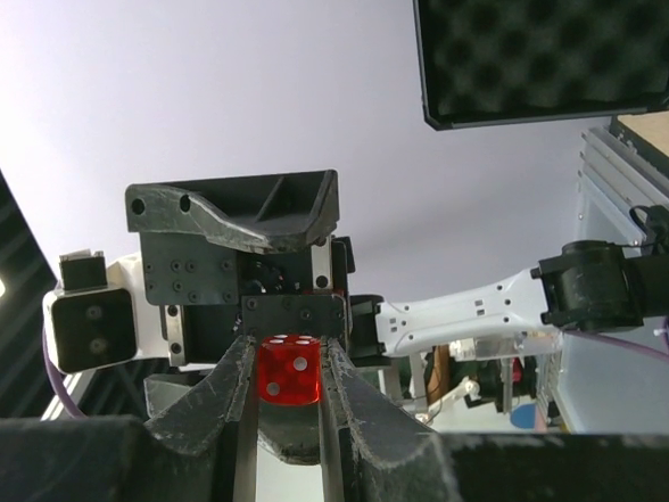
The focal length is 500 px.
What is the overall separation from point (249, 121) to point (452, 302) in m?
0.387

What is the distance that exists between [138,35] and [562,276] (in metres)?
0.604

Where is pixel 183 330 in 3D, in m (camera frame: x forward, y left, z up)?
(0.249, 0.078, -0.041)

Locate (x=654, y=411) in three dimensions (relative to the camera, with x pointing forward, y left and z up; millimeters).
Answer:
(637, -398, -200)

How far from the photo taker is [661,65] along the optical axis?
424 millimetres

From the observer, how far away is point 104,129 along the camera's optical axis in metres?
0.725

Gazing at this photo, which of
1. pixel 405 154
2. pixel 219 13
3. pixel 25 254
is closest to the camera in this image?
pixel 219 13

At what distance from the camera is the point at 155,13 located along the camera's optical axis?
640 millimetres

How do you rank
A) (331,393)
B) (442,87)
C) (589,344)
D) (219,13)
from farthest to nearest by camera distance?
(589,344)
(219,13)
(442,87)
(331,393)

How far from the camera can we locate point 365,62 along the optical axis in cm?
67.5

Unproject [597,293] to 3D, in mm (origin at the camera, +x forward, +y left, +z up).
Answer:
(485, -249, -40)

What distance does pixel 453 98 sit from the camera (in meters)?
0.493

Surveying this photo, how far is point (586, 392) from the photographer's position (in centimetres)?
86.9

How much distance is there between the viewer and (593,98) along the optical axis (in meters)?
0.455

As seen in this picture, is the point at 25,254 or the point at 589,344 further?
the point at 25,254

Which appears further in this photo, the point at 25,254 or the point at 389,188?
the point at 25,254

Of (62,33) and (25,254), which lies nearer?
(62,33)

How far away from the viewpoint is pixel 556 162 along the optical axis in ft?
2.472

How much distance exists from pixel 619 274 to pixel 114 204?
2.338 feet

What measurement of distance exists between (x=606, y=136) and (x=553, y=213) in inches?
5.82

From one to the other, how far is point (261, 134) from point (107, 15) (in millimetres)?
257

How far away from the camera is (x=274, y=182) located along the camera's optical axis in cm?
22.2

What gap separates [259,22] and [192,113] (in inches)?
6.37
